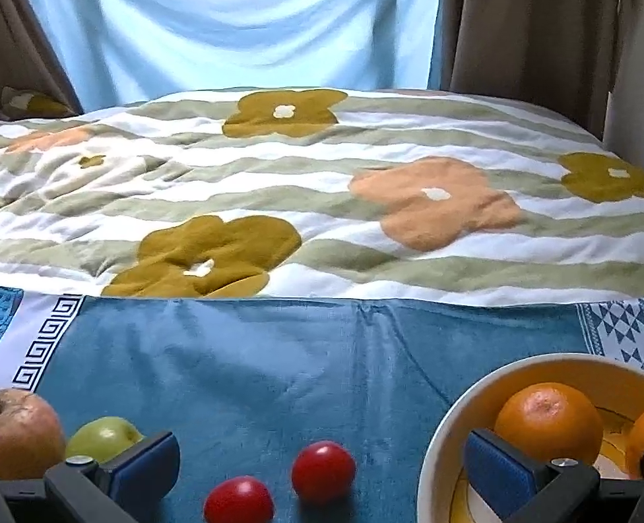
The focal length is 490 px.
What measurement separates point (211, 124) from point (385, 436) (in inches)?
39.07

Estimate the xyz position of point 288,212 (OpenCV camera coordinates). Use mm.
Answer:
(-54, -80, 794)

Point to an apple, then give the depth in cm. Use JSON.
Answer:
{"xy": [3, 434], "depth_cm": 20.2}

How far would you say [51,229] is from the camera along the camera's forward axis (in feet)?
2.736

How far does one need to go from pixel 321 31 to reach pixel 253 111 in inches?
18.85

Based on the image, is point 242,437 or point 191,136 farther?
point 191,136

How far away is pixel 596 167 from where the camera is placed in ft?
2.989

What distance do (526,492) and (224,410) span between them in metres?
0.219

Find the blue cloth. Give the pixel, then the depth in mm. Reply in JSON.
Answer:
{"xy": [264, 362], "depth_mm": 316}

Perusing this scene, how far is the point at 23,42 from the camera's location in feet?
4.231

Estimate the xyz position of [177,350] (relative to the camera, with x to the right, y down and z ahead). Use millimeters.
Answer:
(-100, 60, 326)

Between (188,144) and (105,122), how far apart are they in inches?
10.68

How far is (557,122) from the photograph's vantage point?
3.736 ft

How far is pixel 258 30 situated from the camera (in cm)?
141.0

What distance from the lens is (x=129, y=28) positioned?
1387mm

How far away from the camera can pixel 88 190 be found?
903 mm

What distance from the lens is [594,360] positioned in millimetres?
262

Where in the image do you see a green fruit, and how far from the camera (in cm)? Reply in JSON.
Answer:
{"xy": [101, 438], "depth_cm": 21.8}

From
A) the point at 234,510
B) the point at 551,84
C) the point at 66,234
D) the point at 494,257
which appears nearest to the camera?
the point at 234,510

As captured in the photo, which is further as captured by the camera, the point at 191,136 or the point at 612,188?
the point at 191,136
